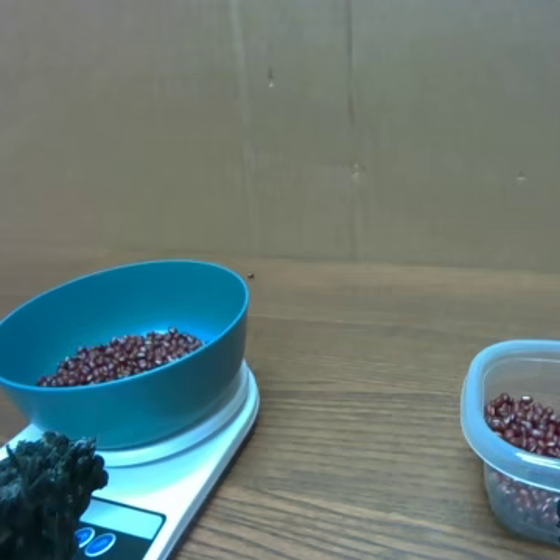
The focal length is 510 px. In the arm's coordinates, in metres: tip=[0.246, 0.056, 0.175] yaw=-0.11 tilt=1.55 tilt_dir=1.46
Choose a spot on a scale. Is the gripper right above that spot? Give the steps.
Scale: pixel (164, 475)
Where the gripper would land: below the image
Error right in the image ≈ -0.117 m
Error up in the image ≈ 0.156 m
Image right, in the arm's axes = (cos(yaw), sin(yaw)) = (cos(-0.11), sin(-0.11)) = (0.994, -0.110)
Image up, in the arm's axes = (-sin(yaw), cos(yaw)) = (0.110, 0.994)
Move = error right × image right + error up × image up = -0.117 × (0.994, -0.110) + 0.156 × (0.110, 0.994) = (-0.099, 0.168) m
New position = tip + move = (0.246, 0.056) + (-0.099, 0.168) = (0.147, 0.224) m
Length of the move = √((-0.099)² + 0.168²) = 0.195 m
Lined up (within 0.02 m)? 0.195 ≥ 0.02, so no
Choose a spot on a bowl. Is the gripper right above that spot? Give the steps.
Bowl: pixel (150, 296)
Where the gripper would land: below the image
Error right in the image ≈ -0.163 m
Error up in the image ≈ 0.295 m
Image right, in the arm's axes = (cos(yaw), sin(yaw)) = (cos(-0.11), sin(-0.11)) = (0.994, -0.110)
Image up, in the arm's axes = (-sin(yaw), cos(yaw)) = (0.110, 0.994)
Move = error right × image right + error up × image up = -0.163 × (0.994, -0.110) + 0.295 × (0.110, 0.994) = (-0.130, 0.311) m
New position = tip + move = (0.246, 0.056) + (-0.130, 0.311) = (0.116, 0.367) m
Length of the move = √((-0.130)² + 0.311²) = 0.337 m
Lined up (within 0.02 m)? 0.337 ≥ 0.02, so no
